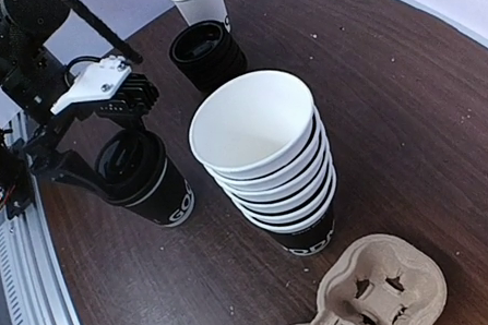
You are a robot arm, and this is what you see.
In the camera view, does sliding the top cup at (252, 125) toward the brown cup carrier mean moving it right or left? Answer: right
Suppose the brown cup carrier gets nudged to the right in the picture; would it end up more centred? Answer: no
